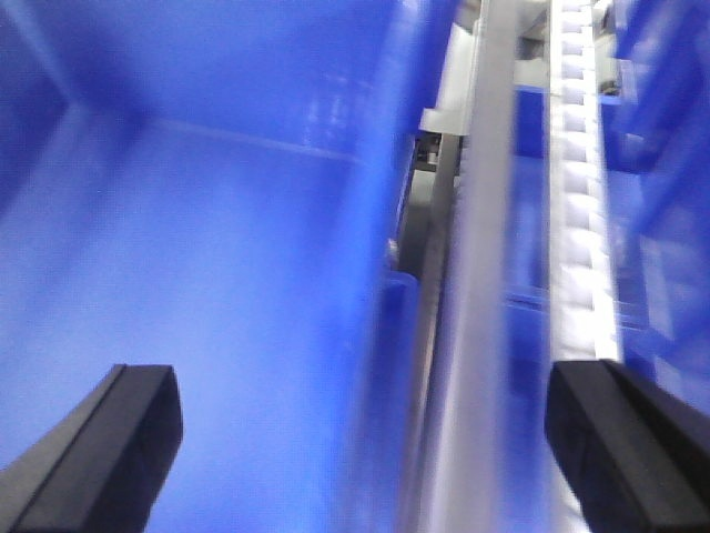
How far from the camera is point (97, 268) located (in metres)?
0.397

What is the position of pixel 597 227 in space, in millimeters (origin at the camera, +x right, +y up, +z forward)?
(182, 16, 416)

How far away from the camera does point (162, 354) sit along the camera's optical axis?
0.360m

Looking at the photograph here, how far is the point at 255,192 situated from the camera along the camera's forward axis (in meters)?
0.433

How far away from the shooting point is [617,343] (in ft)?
1.170

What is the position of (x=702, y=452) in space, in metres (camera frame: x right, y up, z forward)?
(0.048, -0.028, 0.076)

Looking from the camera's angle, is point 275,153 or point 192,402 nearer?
point 192,402

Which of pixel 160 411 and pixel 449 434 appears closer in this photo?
pixel 160 411

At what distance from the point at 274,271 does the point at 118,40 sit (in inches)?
8.08

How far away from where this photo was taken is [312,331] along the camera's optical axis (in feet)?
1.273

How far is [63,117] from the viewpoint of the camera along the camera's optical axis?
0.457m

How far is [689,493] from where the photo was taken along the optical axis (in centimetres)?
7.6

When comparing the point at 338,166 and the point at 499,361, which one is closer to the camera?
the point at 499,361

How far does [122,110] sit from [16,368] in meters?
0.222

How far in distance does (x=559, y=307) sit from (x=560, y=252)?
0.047 meters

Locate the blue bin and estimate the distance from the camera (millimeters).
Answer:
[201,279], 389 millimeters

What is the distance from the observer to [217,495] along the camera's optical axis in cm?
32.4

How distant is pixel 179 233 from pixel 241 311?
0.082 meters
